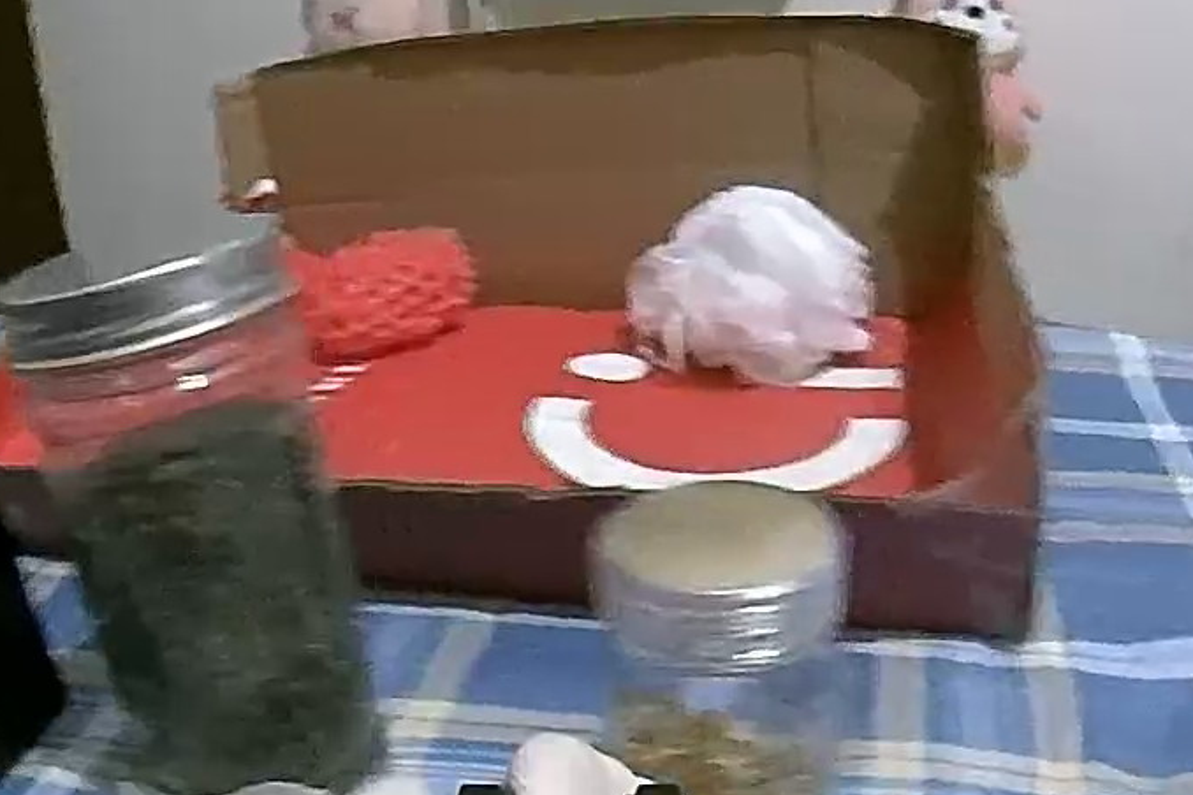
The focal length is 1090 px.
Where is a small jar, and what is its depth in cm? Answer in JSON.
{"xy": [709, 584], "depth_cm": 16.3}
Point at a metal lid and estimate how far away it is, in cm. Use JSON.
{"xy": [64, 313], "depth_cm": 16.8}
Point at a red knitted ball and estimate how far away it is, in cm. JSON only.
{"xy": [387, 291], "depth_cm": 47.6}
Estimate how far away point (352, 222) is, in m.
0.537
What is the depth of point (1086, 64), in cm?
111.4
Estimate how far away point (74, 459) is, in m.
0.184
